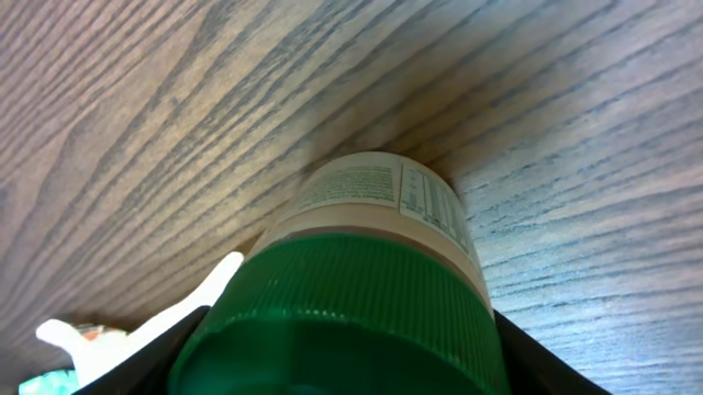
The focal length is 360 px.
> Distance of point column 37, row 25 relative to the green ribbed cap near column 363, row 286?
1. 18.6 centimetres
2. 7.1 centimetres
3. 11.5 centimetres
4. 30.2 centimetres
1.
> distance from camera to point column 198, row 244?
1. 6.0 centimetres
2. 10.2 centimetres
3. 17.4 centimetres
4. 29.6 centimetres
3.
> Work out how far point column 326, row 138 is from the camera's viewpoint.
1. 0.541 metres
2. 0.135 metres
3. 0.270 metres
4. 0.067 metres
2.
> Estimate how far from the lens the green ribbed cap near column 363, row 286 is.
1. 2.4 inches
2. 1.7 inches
1.
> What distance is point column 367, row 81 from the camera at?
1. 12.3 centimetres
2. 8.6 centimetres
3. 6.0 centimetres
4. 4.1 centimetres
1.
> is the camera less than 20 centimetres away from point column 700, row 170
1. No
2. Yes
2.
